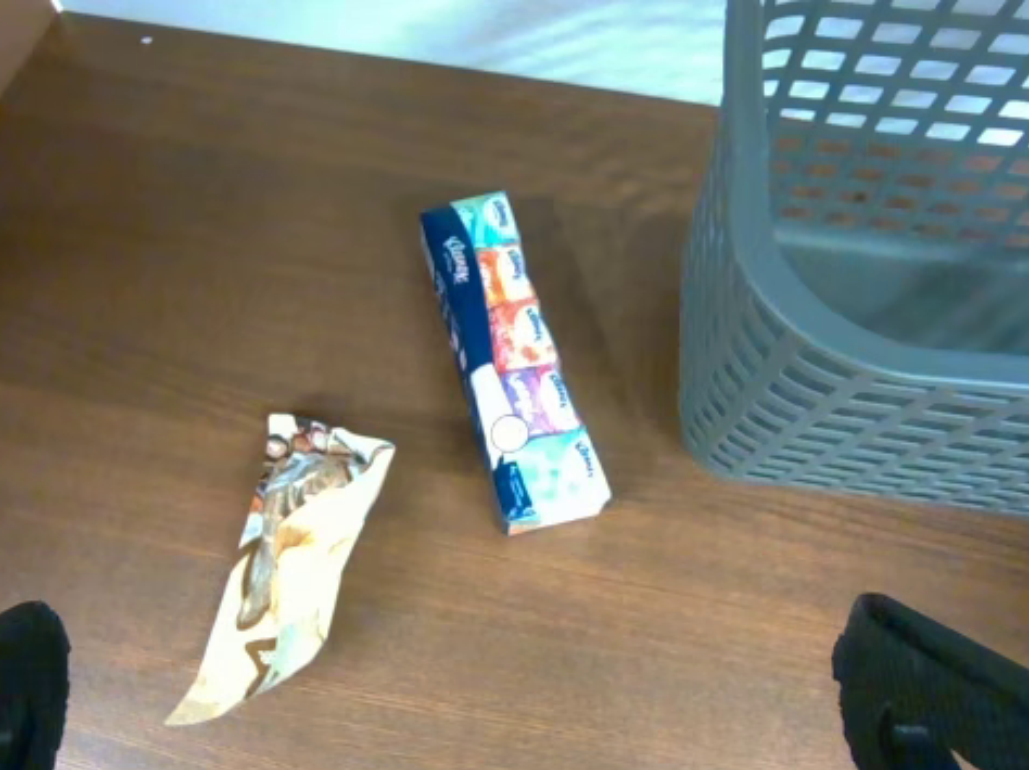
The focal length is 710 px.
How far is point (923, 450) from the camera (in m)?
0.38
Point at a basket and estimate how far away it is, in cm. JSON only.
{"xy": [930, 267], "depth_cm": 58.8}
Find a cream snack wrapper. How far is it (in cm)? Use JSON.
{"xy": [326, 465], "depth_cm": 48.0}
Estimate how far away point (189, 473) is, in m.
0.53
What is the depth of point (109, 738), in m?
0.46
